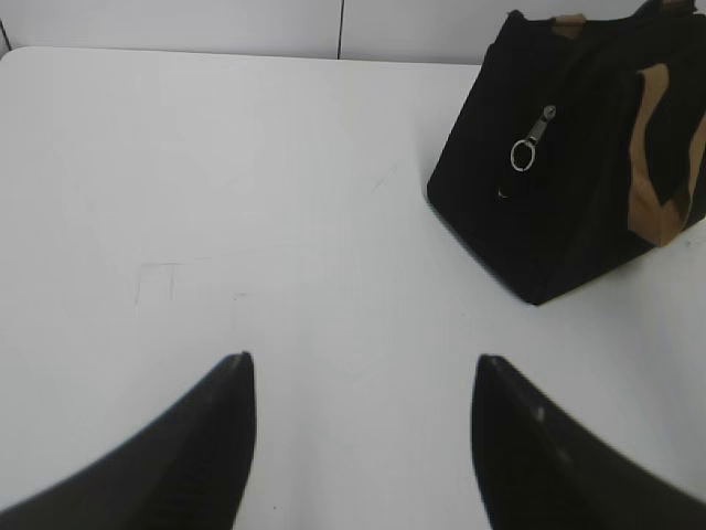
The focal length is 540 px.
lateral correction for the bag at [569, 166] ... right
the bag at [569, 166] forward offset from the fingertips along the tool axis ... 25.1 centimetres
